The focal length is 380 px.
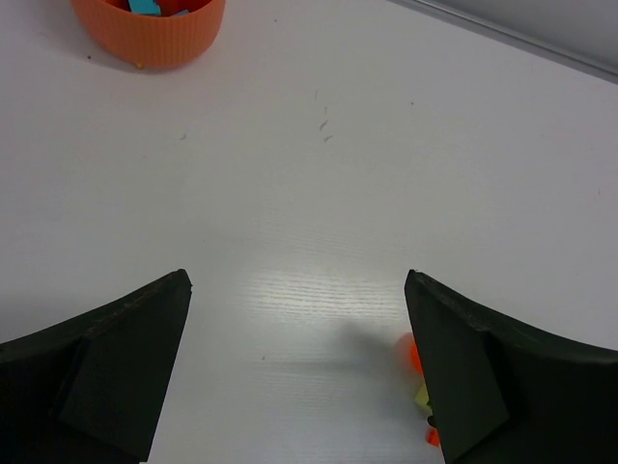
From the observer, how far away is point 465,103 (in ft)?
1.773

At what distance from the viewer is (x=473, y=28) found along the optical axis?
577mm

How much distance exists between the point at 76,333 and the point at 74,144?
0.347m

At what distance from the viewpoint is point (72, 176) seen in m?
0.359

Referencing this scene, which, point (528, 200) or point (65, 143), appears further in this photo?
point (528, 200)

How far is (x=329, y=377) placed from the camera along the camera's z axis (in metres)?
0.403

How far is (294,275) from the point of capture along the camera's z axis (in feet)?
1.350

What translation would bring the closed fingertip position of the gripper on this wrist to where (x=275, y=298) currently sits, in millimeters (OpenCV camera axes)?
(-32, 51, 251)

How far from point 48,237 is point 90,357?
32.3cm

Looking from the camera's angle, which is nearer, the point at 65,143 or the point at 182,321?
the point at 182,321

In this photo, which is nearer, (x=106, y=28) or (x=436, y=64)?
(x=106, y=28)

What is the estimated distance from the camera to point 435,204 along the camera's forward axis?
49.0cm

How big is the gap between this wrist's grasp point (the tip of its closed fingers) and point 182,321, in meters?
0.045

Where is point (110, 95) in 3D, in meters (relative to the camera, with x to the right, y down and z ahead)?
(-0.207, -0.140, 0.384)

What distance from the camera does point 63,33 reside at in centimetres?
38.1

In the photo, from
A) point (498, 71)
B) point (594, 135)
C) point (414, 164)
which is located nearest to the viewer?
point (414, 164)

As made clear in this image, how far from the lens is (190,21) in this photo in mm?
336

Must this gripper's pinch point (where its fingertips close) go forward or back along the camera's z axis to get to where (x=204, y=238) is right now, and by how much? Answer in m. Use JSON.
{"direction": "forward", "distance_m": 0.239}

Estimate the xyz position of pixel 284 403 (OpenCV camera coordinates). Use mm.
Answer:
(-29, 173, 382)

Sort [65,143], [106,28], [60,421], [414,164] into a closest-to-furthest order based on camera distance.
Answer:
[60,421] → [106,28] → [65,143] → [414,164]

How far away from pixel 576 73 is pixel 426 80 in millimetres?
318

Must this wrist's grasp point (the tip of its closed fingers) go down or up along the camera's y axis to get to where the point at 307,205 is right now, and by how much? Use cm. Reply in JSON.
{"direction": "up", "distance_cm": 4.9}

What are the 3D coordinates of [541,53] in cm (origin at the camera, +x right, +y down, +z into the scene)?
(37.9, -29.6, 62.0)

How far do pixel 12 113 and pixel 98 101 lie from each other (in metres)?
0.075

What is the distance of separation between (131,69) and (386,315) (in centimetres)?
38.8

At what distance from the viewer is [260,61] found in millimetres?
447

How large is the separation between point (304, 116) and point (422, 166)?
168mm
